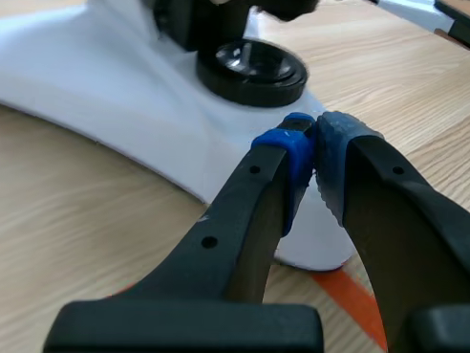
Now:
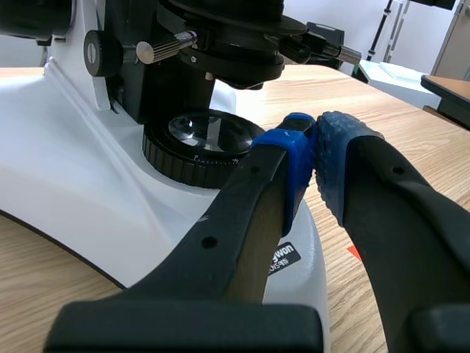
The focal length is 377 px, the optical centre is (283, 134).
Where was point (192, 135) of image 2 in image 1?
[238, 61]
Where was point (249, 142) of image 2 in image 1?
[286, 68]
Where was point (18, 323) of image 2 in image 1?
[107, 214]
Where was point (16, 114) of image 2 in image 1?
[74, 43]
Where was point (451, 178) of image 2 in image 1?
[458, 100]
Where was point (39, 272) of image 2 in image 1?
[112, 177]
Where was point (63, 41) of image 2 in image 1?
out of view
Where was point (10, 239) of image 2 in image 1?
[81, 152]
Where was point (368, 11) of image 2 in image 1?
out of view
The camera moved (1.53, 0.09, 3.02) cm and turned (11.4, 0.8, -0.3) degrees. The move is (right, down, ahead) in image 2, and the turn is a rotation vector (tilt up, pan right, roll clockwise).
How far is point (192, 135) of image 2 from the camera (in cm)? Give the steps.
Same point in image 1: (238, 61)
Lens distortion: small
Without the rotation = (238, 61) rotated by (-11.4, -0.8, 0.3) degrees = (234, 137)
Shift in x = 234 − 192 = 42 px
Pixels from centre = 234 − 283 = -49 px
Depth = (focal length × move right − pixels from centre × move ahead) ÷ shift = (377 × 1.53 − (-49) × 3.02) ÷ 42 = (576.81 − (-147.98)) ÷ 42 = 724.79 ÷ 42 = 17.3 cm
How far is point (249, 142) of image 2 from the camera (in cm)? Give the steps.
Same point in image 1: (286, 68)
Lens distortion: small
Without the rotation = (286, 68) rotated by (-11.4, -0.8, 0.3) degrees = (281, 144)
Shift in x = 281 − 249 = 32 px
Pixels from centre = 281 − 283 = -2 px
Depth = (focal length × move right − pixels from centre × move ahead) ÷ shift = (377 × 1.53 − (-2) × 3.02) ÷ 32 = (576.81 − (-6.04)) ÷ 32 = 582.85 ÷ 32 = 18.2 cm
